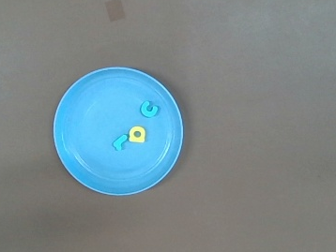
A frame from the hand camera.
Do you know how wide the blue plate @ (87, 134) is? It's about 0.199 metres across.
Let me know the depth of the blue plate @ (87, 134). Estimated at 0.574 metres.
